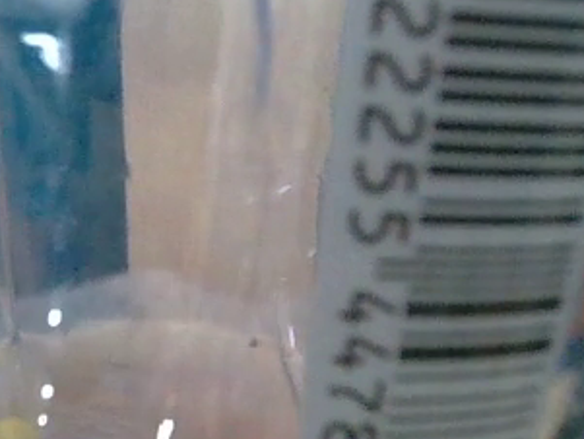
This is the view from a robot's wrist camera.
(1) the depth at the spot at (270, 257)? Give it in cm. Format: JSON
Solution: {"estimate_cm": 15.6}
(2) How far into the scene is the held bottle near (154, 204), counting from the camera? Give it in cm. Format: JSON
Solution: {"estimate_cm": 15.9}
(3) how far between the held bottle near (154, 204) and the spot at (101, 32)
Give it in cm. Format: JSON
Solution: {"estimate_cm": 3.8}
(4) Distance of the spot at (200, 127) from the lens? Give it in cm. Format: JSON
Solution: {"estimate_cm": 15.7}
